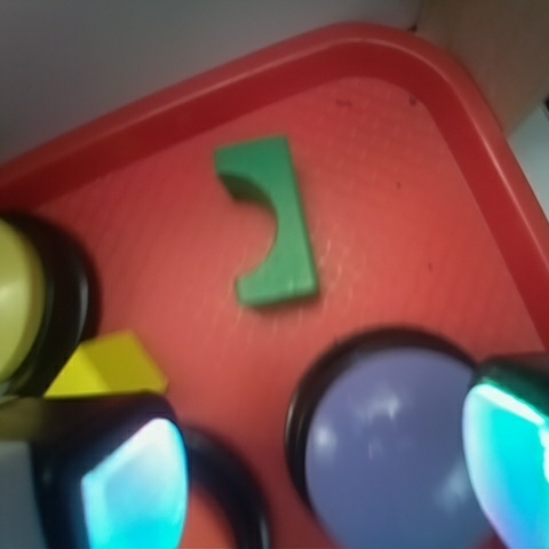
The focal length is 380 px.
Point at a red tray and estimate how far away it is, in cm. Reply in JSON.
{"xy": [432, 237], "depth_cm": 16.6}
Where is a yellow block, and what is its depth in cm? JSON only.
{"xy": [110, 365], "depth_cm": 14.0}
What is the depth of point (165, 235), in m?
0.166
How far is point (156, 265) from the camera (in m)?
0.163
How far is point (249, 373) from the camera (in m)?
0.157
